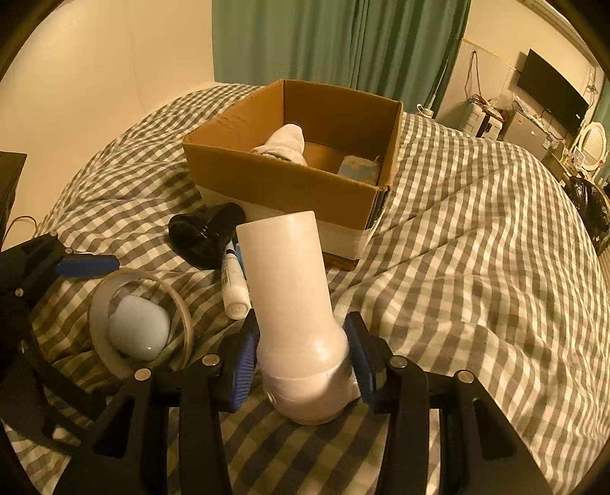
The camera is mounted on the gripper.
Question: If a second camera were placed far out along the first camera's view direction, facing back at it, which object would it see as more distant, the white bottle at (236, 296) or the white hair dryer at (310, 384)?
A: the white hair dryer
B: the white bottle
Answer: A

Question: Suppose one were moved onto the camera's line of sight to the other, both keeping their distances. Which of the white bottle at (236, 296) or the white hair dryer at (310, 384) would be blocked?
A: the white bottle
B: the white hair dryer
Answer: A

